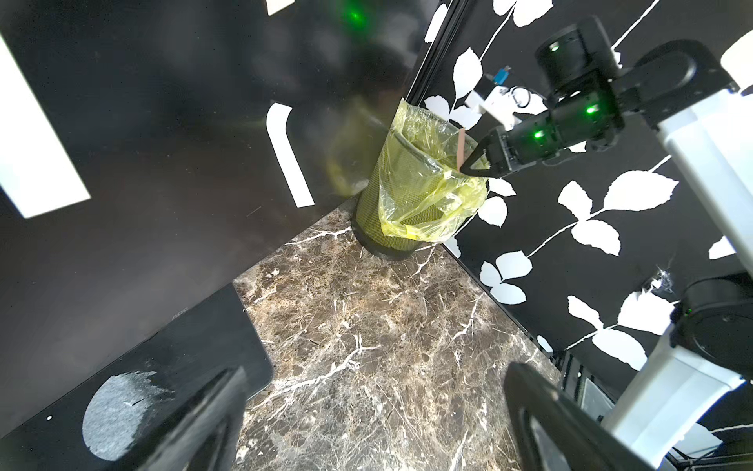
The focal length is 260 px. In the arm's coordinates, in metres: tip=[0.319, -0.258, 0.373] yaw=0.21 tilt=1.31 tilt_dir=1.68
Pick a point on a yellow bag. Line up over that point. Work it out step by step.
Yellow bag: pixel (430, 197)
Where the gripper would land: below the image
Gap right in the image ≈ 0.162 m
Gap up in the image ≈ 0.344 m
Image right, in the arm's axes = (cos(yaw), sin(yaw)) = (cos(0.21), sin(0.21)) = (0.978, 0.208)
Image up, in the arm's axes = (-sin(yaw), cos(yaw)) = (-0.208, 0.978)
Move = gap right * image right + gap up * image up = 0.162 * (0.978, 0.208) + 0.344 * (-0.208, 0.978) = (0.087, 0.370) m
New position = tip + move = (0.319, -0.258) + (0.087, 0.370) = (0.406, 0.112) m
Distance to move = sqrt(0.087^2 + 0.370^2) = 0.380 m
Already lined up (within 0.02 m)? 0.380 >= 0.02, so no
